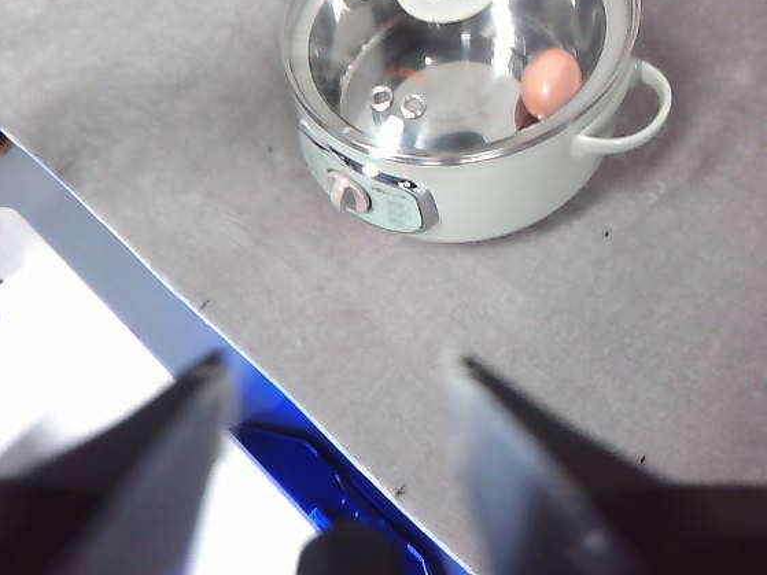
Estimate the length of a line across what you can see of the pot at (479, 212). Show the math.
Real size ≈ 24.4 cm
Edge pixels: (287, 79), (666, 79)
Size in pixels = 666 - 287 = 379 px
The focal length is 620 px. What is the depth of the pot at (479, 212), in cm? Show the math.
Distance = focal length · real size / size in pixels = 620 · 24.4 / 379 = 39.9 cm
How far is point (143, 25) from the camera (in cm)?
67.5
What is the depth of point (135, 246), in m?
0.558
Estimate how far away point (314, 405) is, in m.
0.469
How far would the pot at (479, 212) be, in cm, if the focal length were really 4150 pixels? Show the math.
Distance = focal length · real size / size in pixels = 4150 · 24.4 / 379 = 267.2 cm
